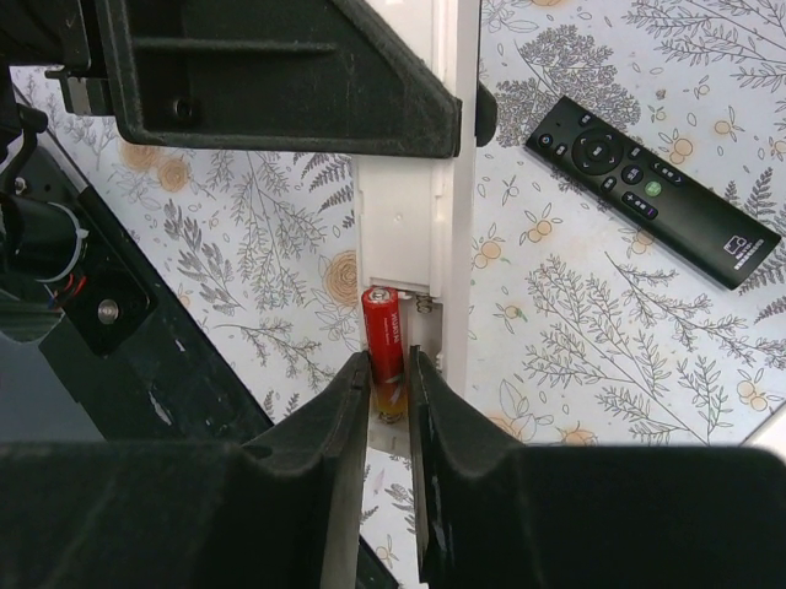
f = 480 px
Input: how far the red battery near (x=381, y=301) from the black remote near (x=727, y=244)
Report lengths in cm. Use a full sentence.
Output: The actual distance between the red battery near (x=381, y=301) and the black remote near (x=727, y=244) is close to 24.1 cm.
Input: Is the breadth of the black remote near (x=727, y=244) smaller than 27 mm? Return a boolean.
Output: False
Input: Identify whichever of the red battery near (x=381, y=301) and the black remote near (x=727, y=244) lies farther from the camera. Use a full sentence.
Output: Of the red battery near (x=381, y=301) and the black remote near (x=727, y=244), the one farther from the camera is the black remote.
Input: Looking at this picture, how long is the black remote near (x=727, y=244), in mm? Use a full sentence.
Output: Physically, the black remote near (x=727, y=244) is about 150 mm in length.
